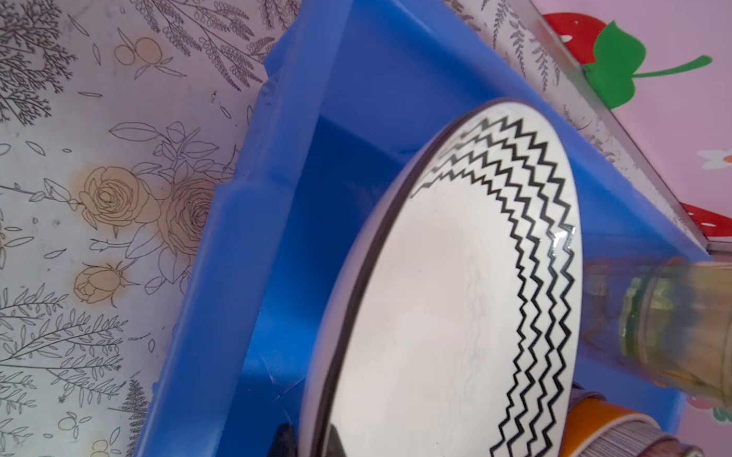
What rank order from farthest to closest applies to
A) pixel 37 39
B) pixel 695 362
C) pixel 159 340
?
pixel 695 362 → pixel 159 340 → pixel 37 39

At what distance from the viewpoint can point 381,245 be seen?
3.22 inches

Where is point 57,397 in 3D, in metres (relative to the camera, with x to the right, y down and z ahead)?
(-0.146, 0.075, 0.141)

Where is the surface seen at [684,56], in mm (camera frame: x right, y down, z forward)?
(273, -140, 365)

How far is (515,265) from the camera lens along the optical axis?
0.677ft

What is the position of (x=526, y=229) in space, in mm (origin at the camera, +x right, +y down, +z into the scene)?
(81, 1, 199)

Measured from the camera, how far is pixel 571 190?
19.0 centimetres

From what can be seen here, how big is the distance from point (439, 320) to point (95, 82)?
19.3 cm

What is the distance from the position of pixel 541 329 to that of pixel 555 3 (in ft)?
0.917

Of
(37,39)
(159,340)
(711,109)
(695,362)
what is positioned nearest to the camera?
(37,39)

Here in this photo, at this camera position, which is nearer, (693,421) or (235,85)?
(235,85)

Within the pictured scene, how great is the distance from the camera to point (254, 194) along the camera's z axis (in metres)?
0.095

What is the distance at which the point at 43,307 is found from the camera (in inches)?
5.37

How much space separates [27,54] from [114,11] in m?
0.041

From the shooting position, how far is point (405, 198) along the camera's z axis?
8.9cm

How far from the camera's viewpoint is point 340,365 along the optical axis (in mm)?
73

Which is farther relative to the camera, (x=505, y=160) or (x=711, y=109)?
(x=711, y=109)

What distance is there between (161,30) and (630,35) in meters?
0.388

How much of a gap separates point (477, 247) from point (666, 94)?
13.88 inches

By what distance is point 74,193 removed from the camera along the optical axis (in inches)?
5.55

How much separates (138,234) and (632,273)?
313mm

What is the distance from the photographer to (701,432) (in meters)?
0.618

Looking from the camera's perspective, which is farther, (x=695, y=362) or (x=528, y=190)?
(x=695, y=362)
